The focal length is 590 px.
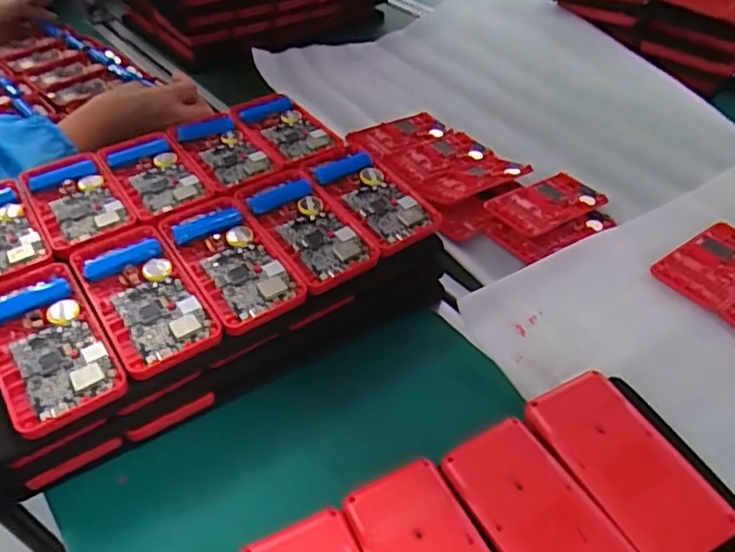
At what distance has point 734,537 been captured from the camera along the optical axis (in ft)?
1.05

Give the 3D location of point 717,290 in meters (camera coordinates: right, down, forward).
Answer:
(0.288, 0.012, 0.483)

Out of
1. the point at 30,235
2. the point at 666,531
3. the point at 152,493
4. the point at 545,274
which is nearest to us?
the point at 666,531

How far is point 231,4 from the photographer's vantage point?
0.78 meters

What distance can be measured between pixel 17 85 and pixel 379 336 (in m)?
0.56

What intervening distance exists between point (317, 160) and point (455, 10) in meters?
0.49

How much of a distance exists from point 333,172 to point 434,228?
10.2 centimetres

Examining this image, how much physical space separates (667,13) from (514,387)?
610mm

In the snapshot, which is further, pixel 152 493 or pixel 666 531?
pixel 152 493

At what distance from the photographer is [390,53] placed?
901mm

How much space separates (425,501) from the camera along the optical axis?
340mm

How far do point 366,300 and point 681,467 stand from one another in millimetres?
232

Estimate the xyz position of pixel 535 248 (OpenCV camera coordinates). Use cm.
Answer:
(14.7, -2.4, 51.4)

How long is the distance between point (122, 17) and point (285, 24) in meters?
0.24

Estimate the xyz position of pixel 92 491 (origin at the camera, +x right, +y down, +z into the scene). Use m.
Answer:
(-0.175, 0.137, 0.373)

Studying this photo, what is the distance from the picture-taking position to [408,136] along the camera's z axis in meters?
0.67

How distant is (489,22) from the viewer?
0.88 meters

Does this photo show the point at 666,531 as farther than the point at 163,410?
No

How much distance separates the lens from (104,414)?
0.35 metres

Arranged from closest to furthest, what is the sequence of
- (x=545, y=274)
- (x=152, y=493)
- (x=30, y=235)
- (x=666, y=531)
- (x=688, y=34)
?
(x=666, y=531)
(x=152, y=493)
(x=30, y=235)
(x=545, y=274)
(x=688, y=34)

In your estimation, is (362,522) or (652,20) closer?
(362,522)

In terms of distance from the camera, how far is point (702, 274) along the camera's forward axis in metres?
0.50

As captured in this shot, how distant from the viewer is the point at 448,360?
45.6 centimetres
